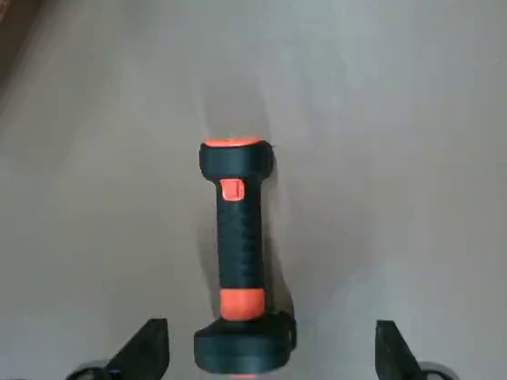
Q1. does the tool need to go right to center on the scanner at column 238, row 252
Reply YES or NO.
A1. NO

Q2. Is the scanner at column 238, row 252 still farther away than 3.8 centimeters along the line the tool tip is pointing? Reply YES or NO.
A2. YES

